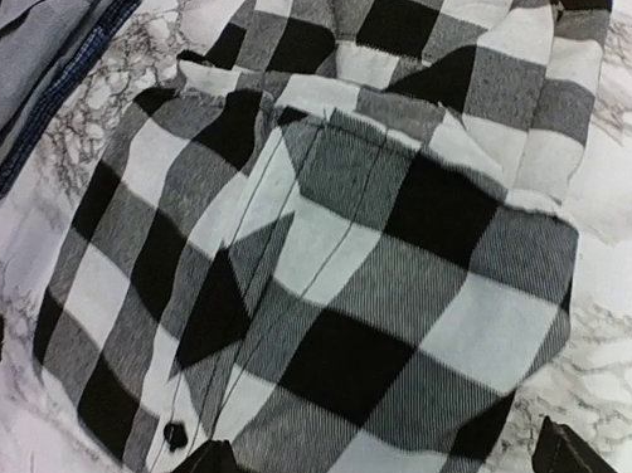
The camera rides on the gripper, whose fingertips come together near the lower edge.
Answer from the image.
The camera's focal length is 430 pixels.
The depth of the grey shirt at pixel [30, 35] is 23 cm.
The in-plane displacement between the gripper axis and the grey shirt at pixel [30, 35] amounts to 26 cm to the left and 13 cm up.
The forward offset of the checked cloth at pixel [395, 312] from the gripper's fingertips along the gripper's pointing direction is 7 cm.
